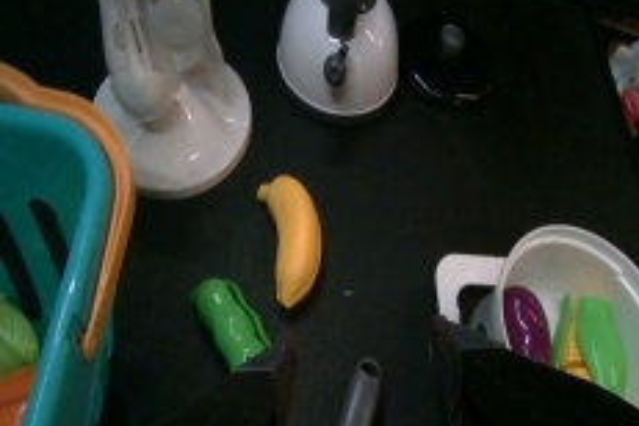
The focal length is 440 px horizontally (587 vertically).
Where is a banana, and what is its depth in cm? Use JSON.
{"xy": [289, 236], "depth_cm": 29.8}
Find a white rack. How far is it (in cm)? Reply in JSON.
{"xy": [161, 87], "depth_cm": 29.8}
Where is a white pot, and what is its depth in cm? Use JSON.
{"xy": [618, 322], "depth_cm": 27.6}
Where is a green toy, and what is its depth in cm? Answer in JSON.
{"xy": [230, 322], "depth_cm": 26.7}
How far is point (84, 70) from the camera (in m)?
0.357
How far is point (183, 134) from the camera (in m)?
0.324
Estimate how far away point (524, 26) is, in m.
0.481
